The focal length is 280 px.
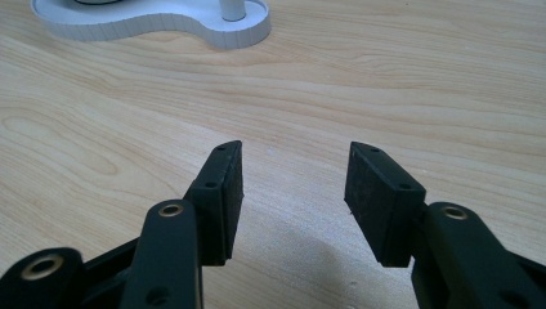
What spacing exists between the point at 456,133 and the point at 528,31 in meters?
0.141

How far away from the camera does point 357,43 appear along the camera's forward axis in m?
0.221

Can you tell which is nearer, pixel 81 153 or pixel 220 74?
pixel 81 153

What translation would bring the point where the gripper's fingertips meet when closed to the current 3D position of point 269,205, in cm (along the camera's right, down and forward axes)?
(-1.0, 1.9, 2.6)

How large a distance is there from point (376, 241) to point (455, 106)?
137 millimetres

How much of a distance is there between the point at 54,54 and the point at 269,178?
222 millimetres

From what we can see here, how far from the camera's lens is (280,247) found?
0.125m

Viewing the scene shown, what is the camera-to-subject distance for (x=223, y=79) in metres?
0.201

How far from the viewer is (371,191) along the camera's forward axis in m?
0.084

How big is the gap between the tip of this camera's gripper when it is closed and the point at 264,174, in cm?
4.0

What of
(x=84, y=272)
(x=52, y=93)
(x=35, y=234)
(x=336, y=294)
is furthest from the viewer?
(x=52, y=93)

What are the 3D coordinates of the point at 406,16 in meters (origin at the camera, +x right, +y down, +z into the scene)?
(0.117, -0.121, 0.244)

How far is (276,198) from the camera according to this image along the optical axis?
0.141 meters

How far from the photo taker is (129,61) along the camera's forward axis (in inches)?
8.70

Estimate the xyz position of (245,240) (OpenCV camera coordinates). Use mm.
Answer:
(-12, 39, 128)

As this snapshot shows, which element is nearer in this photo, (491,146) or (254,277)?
(254,277)

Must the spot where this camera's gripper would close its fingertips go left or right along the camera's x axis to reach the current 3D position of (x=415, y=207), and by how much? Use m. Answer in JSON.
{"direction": "right", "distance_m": 0.028}

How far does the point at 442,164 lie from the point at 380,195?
0.304 feet

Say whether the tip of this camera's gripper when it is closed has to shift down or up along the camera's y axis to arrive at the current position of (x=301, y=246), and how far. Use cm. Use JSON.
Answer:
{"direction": "down", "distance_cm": 3.5}

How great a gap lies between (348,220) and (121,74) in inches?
7.61

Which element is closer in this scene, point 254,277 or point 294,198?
point 254,277

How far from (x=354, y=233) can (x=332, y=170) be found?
3.6 centimetres

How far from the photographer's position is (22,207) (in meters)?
0.144

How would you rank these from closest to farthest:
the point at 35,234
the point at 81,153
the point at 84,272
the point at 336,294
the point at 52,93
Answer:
the point at 84,272 → the point at 336,294 → the point at 35,234 → the point at 81,153 → the point at 52,93

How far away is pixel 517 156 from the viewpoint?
5.88 inches

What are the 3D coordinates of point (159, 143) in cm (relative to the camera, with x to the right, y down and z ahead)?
(-6.8, -0.6, 16.7)

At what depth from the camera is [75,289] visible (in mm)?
53
